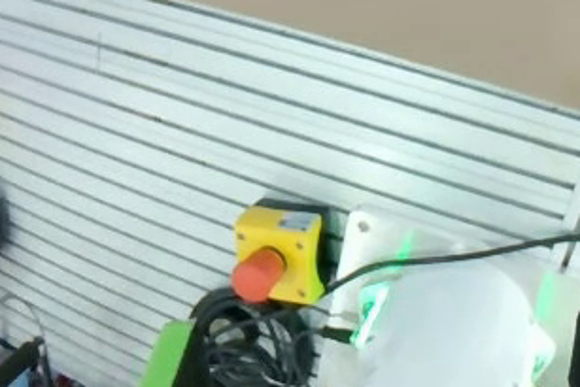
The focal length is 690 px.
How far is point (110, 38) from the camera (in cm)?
64.3
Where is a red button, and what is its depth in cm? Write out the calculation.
Location: (255, 274)
Endpoints: (242, 297), (273, 249)
Span in pixels = sqrt((273 - 242)**2 + (297 - 249)**2) = 57 px
Actual span ~ 5.0 cm
Depth = focal length * actual span / span in pixels = 690 * 5.0 / 57 = 60.5 cm
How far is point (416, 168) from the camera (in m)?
0.59
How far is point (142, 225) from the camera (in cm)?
71.8
